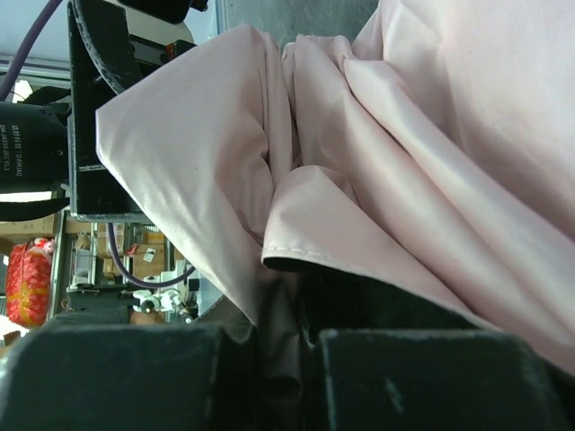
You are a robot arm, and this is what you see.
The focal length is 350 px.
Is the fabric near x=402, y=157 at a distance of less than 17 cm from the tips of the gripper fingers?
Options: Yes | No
Yes

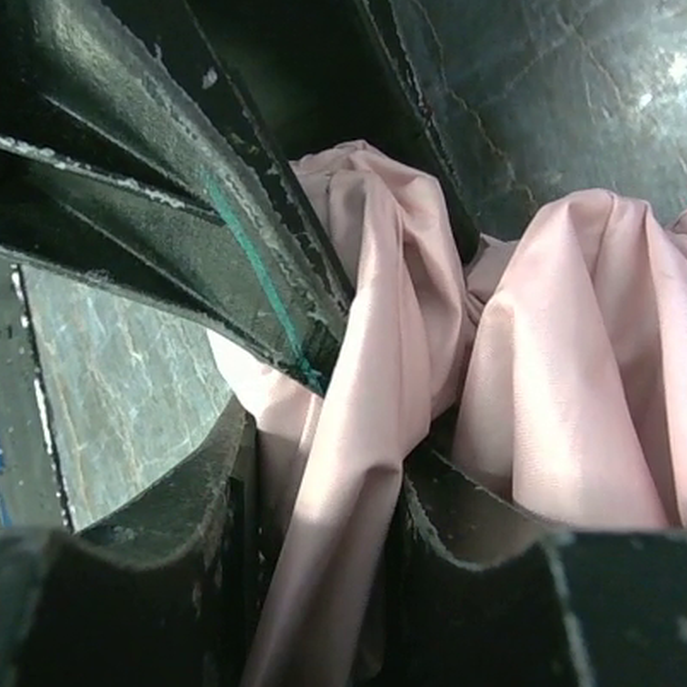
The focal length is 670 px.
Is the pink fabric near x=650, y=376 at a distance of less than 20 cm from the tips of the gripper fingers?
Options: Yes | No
Yes

